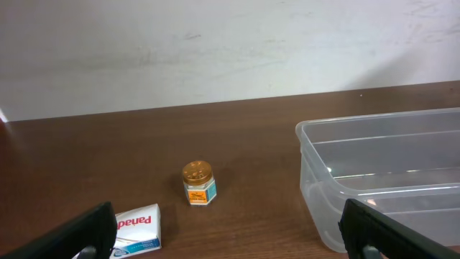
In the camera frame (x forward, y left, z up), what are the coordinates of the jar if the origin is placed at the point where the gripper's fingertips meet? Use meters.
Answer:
(0.204, 0.042, -0.019)
